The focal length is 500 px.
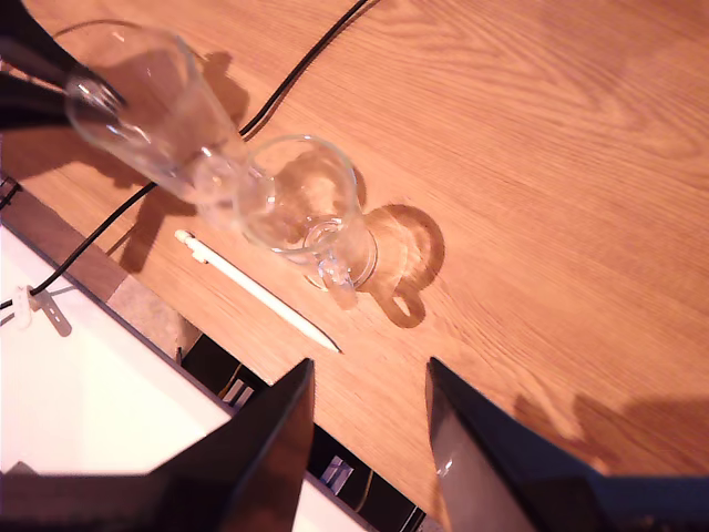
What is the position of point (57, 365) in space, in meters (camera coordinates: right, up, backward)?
(-0.215, -0.070, -0.358)

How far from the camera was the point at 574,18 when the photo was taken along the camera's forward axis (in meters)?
0.37

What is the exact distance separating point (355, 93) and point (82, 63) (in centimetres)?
18.9

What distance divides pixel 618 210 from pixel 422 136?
0.462 feet

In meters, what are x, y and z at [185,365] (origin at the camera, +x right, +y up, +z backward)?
(-0.134, -0.076, -0.385)

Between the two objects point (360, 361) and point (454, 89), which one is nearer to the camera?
point (360, 361)

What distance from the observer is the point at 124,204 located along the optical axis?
0.38m

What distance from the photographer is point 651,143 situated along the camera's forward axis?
0.34 metres

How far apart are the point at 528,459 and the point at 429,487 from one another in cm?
24.7

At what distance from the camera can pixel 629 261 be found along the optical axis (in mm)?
322

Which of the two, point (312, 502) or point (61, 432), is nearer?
point (312, 502)

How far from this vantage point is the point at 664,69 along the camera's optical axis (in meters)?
0.35

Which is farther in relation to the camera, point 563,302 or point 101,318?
point 101,318

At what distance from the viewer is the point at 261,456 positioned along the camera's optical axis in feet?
0.28

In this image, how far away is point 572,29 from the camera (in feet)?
1.22

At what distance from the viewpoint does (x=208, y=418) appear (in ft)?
1.11

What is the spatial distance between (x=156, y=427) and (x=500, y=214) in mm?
272

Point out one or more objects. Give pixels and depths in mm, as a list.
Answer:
- standing cup [300, 204]: 368 mm
- pen [260, 293]: 350 mm
